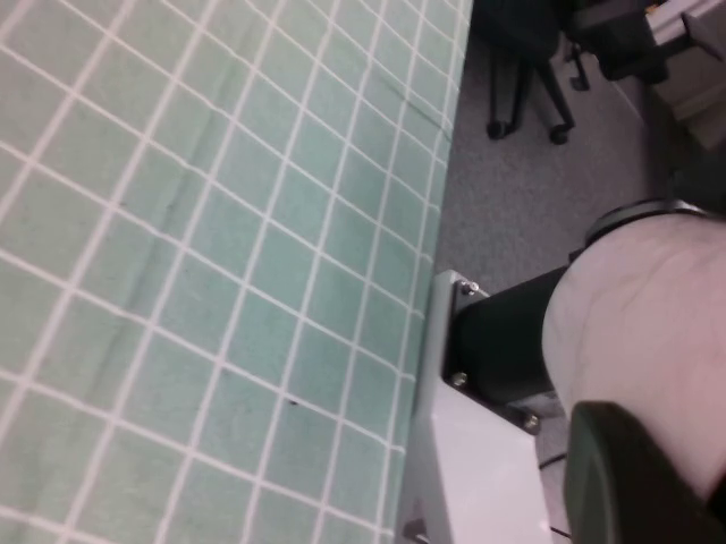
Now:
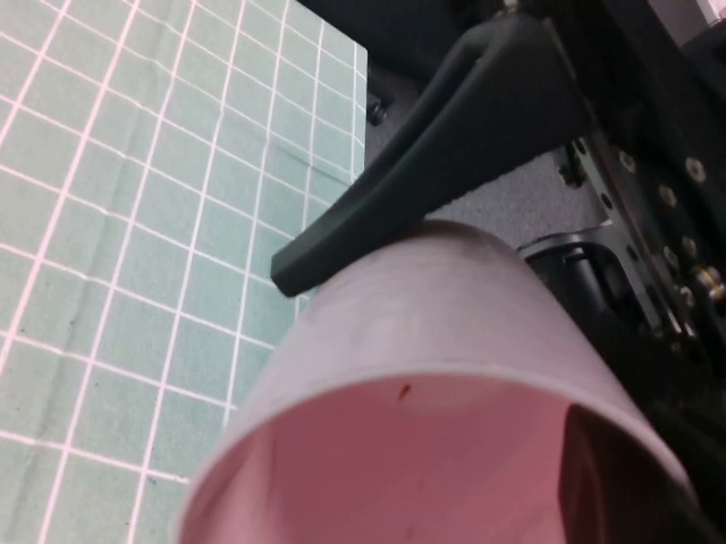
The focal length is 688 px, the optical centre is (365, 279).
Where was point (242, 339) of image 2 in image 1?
[322, 256]
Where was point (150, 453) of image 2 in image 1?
[227, 346]
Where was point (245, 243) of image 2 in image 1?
[335, 163]
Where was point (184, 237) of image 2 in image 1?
[280, 146]
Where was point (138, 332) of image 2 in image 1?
[229, 229]
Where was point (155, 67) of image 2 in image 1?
out of view
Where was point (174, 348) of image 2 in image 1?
[259, 251]
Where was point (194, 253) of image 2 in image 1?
[288, 163]
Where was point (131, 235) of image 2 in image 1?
[232, 133]
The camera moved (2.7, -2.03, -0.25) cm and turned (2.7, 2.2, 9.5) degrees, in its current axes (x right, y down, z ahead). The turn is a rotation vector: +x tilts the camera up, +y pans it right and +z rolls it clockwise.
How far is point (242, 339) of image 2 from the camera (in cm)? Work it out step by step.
Match in image 1: (322, 256)
Lens distortion: small
Corrected for the turn = (322, 256) rotated by (-2.7, -2.2, -9.5) degrees = (295, 298)
Shift in x = 295 - 242 = 53 px
Pixels from centre = 295 - 365 = -70 px
Depth = (focal length * move right - pixels from centre * move ahead) / shift = (688 * 2.7 - (-70) * (-0.25)) / 53 = (1857.6 - 17.5) / 53 = 1840.1 / 53 = 34.7 cm
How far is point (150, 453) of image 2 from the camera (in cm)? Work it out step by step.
Match in image 1: (227, 346)
Lens distortion: small
Corrected for the turn = (227, 346) rotated by (-2.7, -2.2, -9.5) degrees = (214, 404)
Shift in x = 214 - 150 = 64 px
Pixels from centre = 214 - 365 = -151 px
Depth = (focal length * move right - pixels from centre * move ahead) / shift = (688 * 2.7 - (-151) * (-0.25)) / 64 = (1857.6 - 37.75) / 64 = 1819.85 / 64 = 28.4 cm
